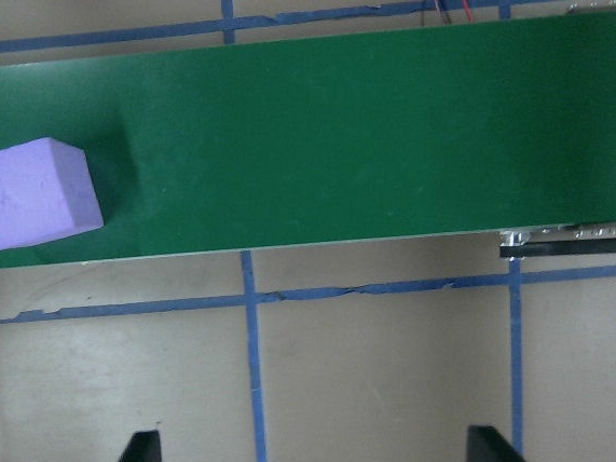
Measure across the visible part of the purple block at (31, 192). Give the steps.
Real span ≈ 6.5 cm
Edge pixels: (18, 145), (46, 241)
Apparent span = √((46 − 18)² + (241 − 145)²) = 100 px
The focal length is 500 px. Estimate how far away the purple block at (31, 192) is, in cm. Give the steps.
Depth = focal length × real span ÷ apparent span = 500 × 6.5 ÷ 100 = 32.5 cm
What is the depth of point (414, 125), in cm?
36.6
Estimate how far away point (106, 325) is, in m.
0.459
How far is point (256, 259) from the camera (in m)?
0.451
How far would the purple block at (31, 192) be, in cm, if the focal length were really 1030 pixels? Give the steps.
Depth = focal length × real span ÷ apparent span = 1030 × 6.5 ÷ 100 = 67.0 cm
